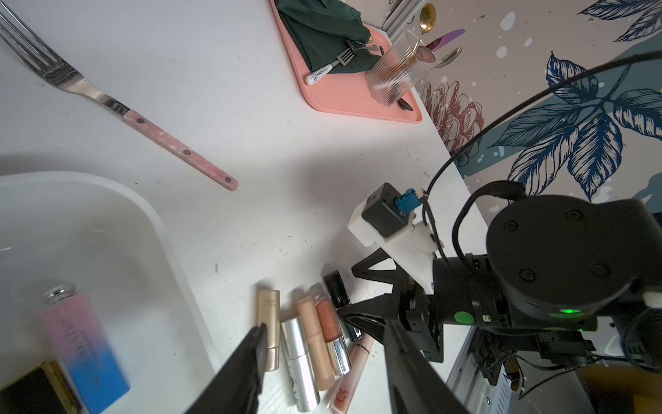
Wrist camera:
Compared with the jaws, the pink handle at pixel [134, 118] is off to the left.
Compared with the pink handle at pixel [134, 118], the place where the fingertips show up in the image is lower.
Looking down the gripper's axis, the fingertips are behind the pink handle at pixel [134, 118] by 17 cm.
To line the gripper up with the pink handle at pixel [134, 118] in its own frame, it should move 18 cm left and 6 cm up.
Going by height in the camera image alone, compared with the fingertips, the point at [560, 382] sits lower.
